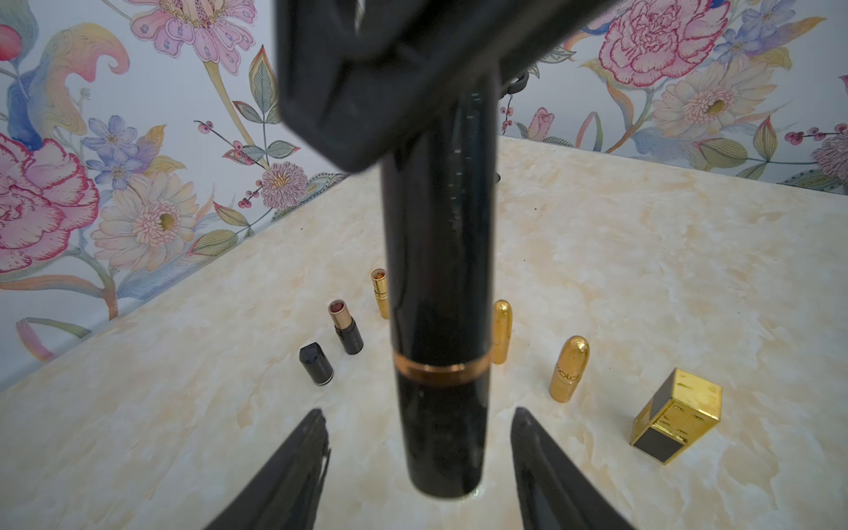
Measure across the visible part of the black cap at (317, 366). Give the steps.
True size ≈ 4.2 cm
Edge pixels: (305, 346), (326, 382)
Size in pixels = √((326 − 305)² + (382 − 346)²) = 42 px
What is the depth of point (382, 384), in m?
0.285
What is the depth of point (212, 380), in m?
0.310
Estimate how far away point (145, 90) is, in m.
0.367
